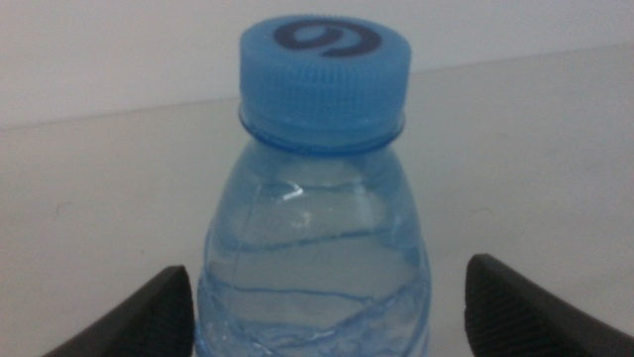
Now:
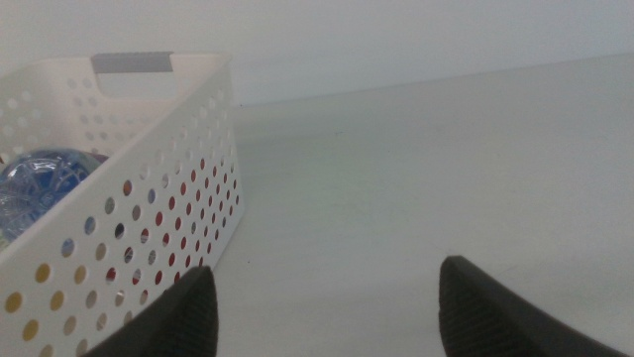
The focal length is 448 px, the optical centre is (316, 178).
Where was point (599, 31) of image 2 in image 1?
[453, 38]
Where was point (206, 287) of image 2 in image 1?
on the gripper
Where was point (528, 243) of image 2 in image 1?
out of view
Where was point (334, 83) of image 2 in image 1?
[78, 90]
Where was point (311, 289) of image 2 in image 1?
out of view
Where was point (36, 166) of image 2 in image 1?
out of view
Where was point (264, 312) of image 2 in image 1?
out of view
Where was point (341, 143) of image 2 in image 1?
[61, 207]
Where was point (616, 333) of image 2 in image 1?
out of view
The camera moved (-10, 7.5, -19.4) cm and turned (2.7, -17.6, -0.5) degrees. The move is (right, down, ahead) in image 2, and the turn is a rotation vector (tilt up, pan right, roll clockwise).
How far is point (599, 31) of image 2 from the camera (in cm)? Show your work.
Same point in image 1: (453, 38)
Lens distortion: small
With the camera's turn undone = (453, 38) rotated by (-2.7, 17.6, 0.5) degrees = (623, 43)
Parallax in x = 623 - 599 = 24 px
Pixels from centre = 623 - 316 = 307 px
Depth = (focal length * move right - pixels from centre * move ahead) / parallax = (448 * (-10) - 307 * (-19.4)) / 24 = (-4480 - (-5955.8)) / 24 = 1475.8 / 24 = 61.5 cm
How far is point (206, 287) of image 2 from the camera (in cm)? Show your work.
Same point in image 1: it moves with the camera, so can't triangulate
Depth ≈ 10.7 cm
